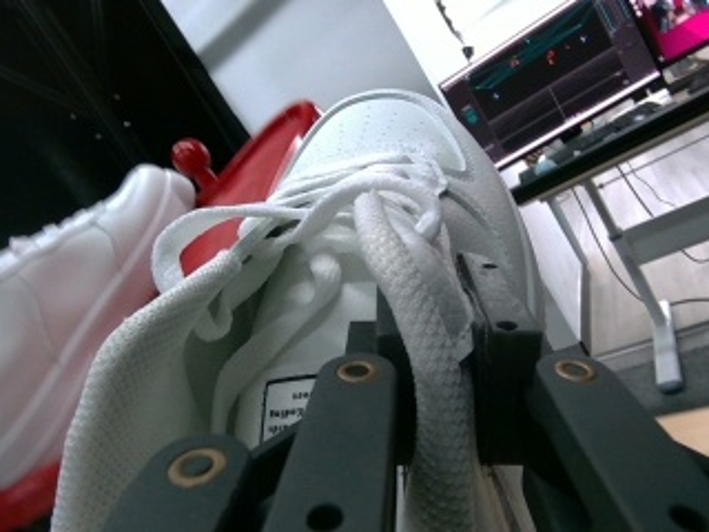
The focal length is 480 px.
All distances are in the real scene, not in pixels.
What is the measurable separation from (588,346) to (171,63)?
1.811 m

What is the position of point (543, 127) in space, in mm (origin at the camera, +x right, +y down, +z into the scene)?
(637, -465, 1565)

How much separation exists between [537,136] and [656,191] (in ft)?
1.779

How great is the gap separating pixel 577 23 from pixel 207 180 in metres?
1.437

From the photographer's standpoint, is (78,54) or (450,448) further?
(78,54)

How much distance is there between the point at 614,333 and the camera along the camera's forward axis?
5.909ft

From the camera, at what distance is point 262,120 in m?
1.917

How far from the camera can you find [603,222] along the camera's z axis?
1.580m

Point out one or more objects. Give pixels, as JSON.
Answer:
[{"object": "tongue", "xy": [289, 342]}]

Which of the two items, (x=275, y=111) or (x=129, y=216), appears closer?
(x=129, y=216)

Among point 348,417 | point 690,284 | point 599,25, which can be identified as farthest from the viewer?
point 690,284

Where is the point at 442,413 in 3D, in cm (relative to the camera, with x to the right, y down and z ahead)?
(1.4, 2.4, 7.7)

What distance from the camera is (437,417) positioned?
0.253 ft

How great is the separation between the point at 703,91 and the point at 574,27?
737 mm

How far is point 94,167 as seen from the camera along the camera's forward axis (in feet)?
5.075

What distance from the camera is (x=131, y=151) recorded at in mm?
1603

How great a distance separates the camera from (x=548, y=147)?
1580mm

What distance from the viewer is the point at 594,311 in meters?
2.033
